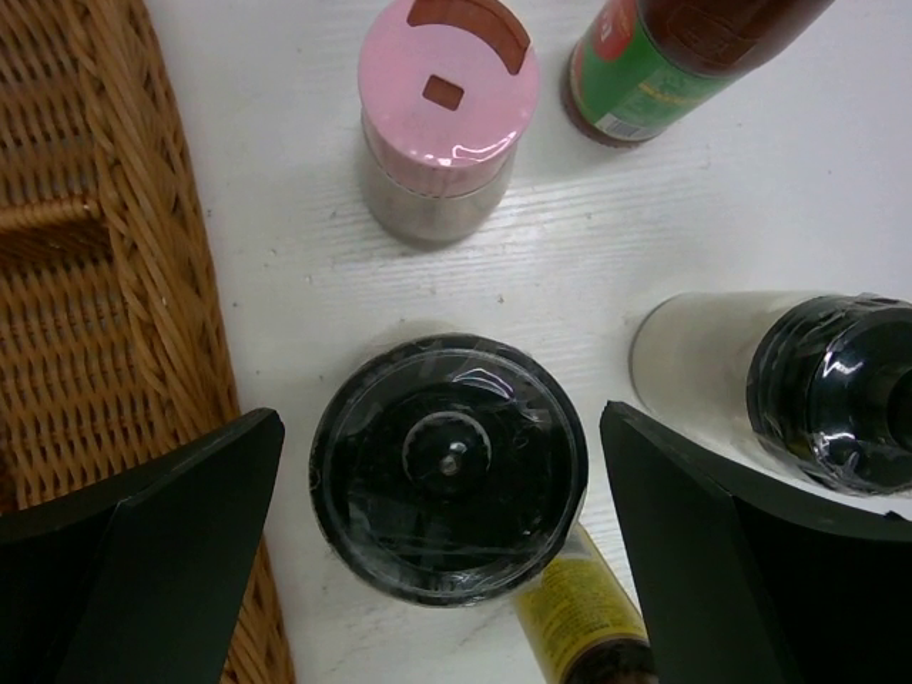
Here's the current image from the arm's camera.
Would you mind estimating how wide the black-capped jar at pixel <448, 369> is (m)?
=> 0.062 meters
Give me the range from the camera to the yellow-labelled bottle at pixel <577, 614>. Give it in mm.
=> 180 millimeters
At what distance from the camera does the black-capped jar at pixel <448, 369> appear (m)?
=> 0.122 meters
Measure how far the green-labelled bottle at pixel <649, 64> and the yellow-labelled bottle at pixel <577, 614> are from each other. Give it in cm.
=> 18.0 centimeters
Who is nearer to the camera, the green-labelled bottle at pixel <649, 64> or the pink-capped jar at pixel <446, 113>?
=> the pink-capped jar
